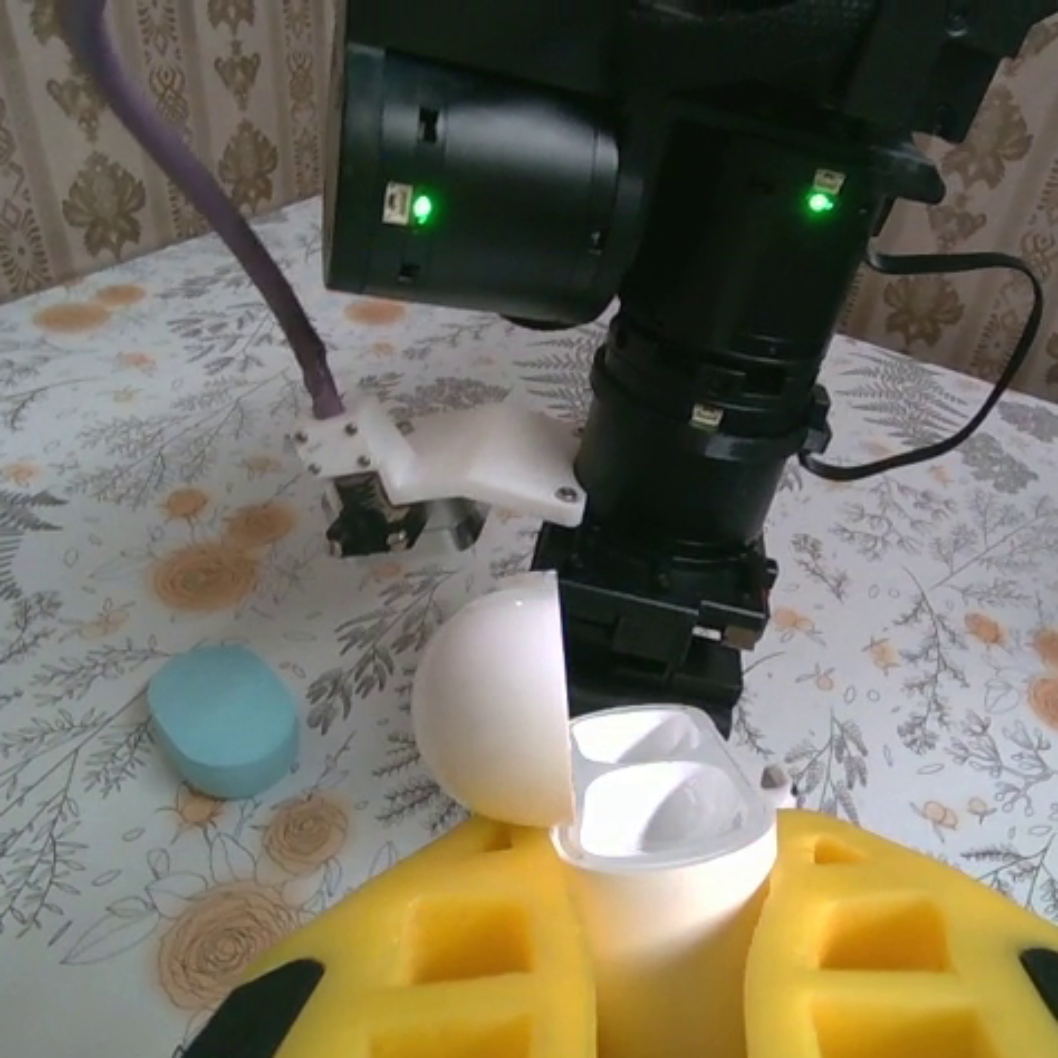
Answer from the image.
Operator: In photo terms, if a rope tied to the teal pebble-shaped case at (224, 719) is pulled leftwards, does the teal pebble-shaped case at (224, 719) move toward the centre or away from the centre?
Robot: away from the centre
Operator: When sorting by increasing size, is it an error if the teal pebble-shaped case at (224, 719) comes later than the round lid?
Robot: no
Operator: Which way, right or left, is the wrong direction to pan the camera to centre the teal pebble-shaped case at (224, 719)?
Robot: right
